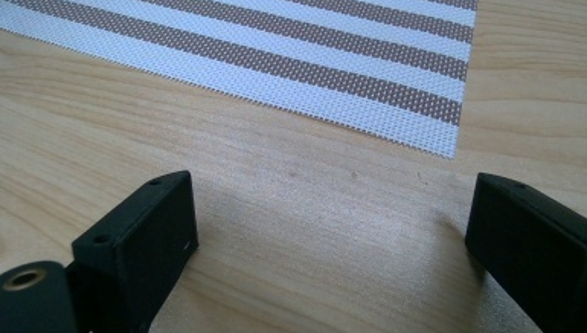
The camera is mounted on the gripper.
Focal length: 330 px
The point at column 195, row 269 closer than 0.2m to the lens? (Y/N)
Y.
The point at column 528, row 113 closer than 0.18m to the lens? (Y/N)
Y.
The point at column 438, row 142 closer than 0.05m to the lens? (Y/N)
N.
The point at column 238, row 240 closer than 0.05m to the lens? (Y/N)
N.
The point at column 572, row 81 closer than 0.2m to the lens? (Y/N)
Y.
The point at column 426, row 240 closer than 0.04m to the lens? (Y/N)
N.
